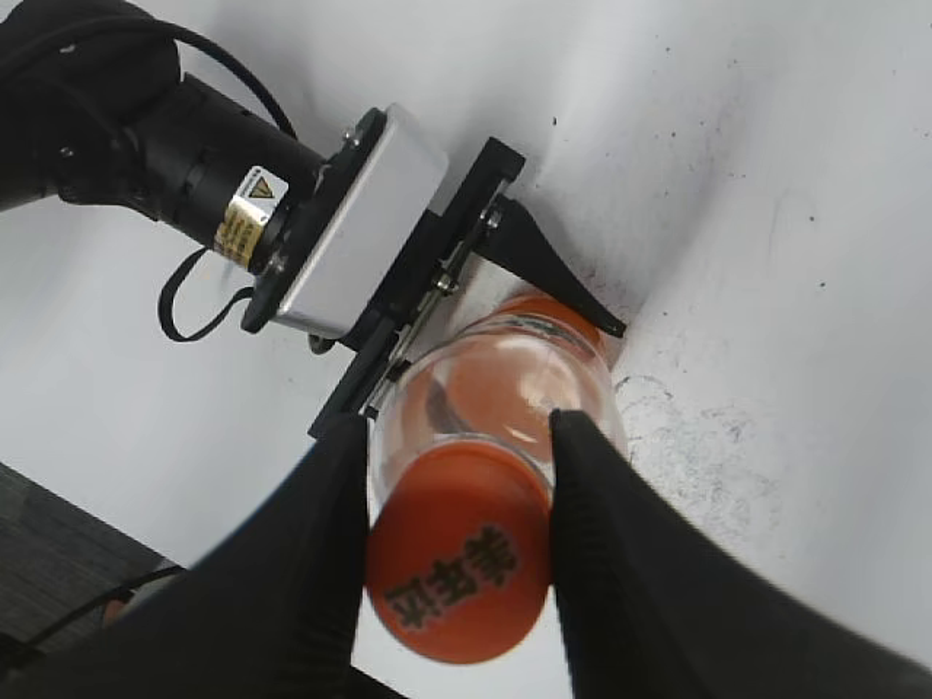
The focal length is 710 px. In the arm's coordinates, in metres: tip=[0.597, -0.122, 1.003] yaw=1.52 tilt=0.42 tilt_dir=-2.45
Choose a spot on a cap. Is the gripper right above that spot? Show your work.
Cap: at (459, 554)
Where the gripper would land: (462, 472)
Gap right in the picture ≈ 0.003 m
Gap up in the picture ≈ -0.008 m
Picture right, in the arm's axes = (cos(yaw), sin(yaw)) = (cos(1.52), sin(1.52)) = (0.051, 0.999)
Picture up, in the arm's axes = (-sin(yaw), cos(yaw)) = (-0.999, 0.051)
Move = gap right * picture right + gap up * picture up = 0.003 * (0.051, 0.999) + (-0.008) * (-0.999, 0.051) = (0.008, 0.003) m
Target = tip + move = (0.597, -0.122) + (0.008, 0.003) = (0.605, -0.119) m
Length of the move = sqrt(0.008^2 + 0.003^2) = 0.009 m
Lined up (within 0.02 m)? 0.009 < 0.02, so yes
